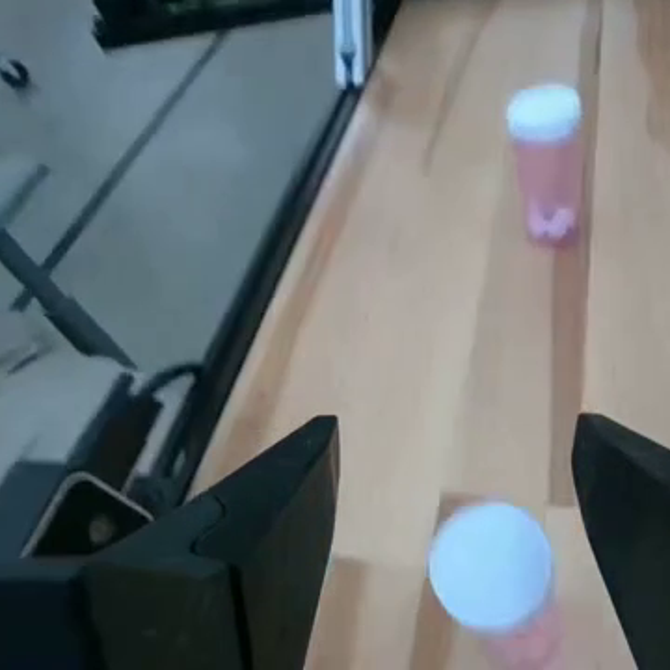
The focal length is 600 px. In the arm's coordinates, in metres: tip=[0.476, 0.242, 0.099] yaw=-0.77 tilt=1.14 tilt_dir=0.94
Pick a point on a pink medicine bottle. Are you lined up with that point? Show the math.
Pink medicine bottle: pixel (492, 564)
Going straight down, the gripper lands at: (496, 524)
Gap right in the image ≈ -0.002 m
Gap up in the image ≈ -0.009 m
Image right, in the arm's axes = (cos(yaw), sin(yaw)) = (cos(-0.77), sin(-0.77)) = (0.718, -0.696)
Image up, in the arm's axes = (-sin(yaw), cos(yaw)) = (0.696, 0.718)
Move = gap right × image right + gap up × image up = -0.002 × (0.718, -0.696) + (-0.009) × (0.696, 0.718) = (-0.008, -0.005) m
New position = tip + move = (0.476, 0.242) + (-0.008, -0.005) = (0.468, 0.237) m
Distance to move = √((-0.008)² + (-0.005)²) = 0.009 m
Lined up (within 0.02 m)? 0.009 < 0.02, so yes
